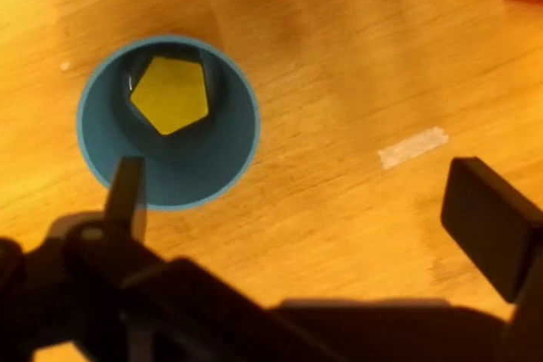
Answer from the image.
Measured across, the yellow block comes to 4.4 centimeters.
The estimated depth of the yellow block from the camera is 31.5 centimeters.
